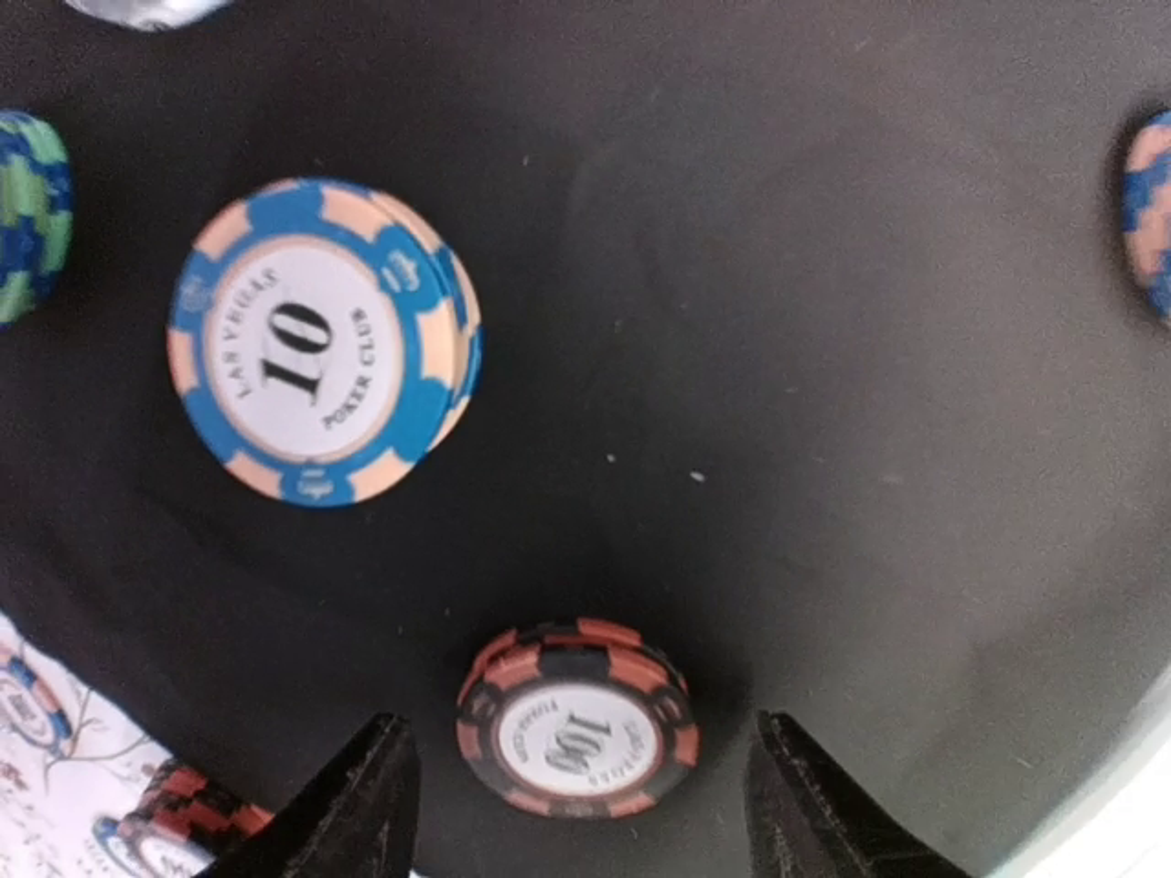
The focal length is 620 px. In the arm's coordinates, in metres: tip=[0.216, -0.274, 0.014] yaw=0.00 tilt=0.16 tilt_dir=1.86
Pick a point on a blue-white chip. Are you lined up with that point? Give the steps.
Blue-white chip: at (315, 333)
Where the gripper would land: (581, 745)
Gap right in the picture ≈ -0.030 m
Gap up in the picture ≈ 0.068 m
Picture right, in the arm's axes = (cos(yaw), sin(yaw)) = (cos(0.00), sin(0.00)) = (1.000, 0.000)
Picture up, in the arm's axes = (-sin(yaw), cos(yaw)) = (0.000, 1.000)
Move = gap right × picture right + gap up × picture up = -0.030 × (1.000, 0.000) + 0.068 × (0.000, 1.000) = (-0.030, 0.068) m
Target = tip + move = (0.216, -0.274) + (-0.030, 0.068) = (0.186, -0.206) m
Distance to move = √((-0.030)² + 0.068²) = 0.074 m
Lined up (within 0.02 m)? 0.074 ≥ 0.02, so no
